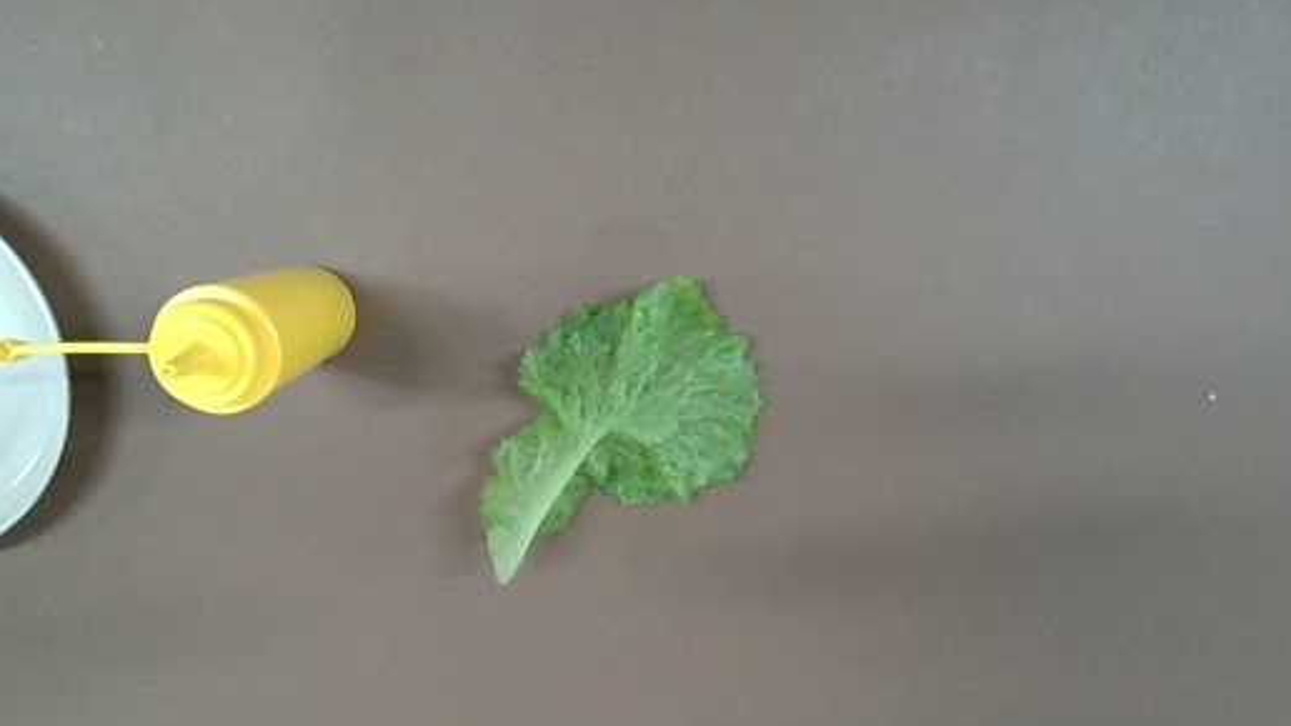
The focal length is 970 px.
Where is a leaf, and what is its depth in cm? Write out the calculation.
Position in the image: (631, 416)
Edge pixels: (491, 468), (752, 351)
Size in pixels = sqrt((752 - 491)^2 + (468 - 351)^2) = 286 px
Actual size ≈ 14.5 cm
Depth = focal length * actual size / size in pixels = 970 * 14.5 / 286 = 49.2 cm
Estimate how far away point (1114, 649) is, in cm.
54.6
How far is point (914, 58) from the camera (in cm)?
46.4
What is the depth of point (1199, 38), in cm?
46.4
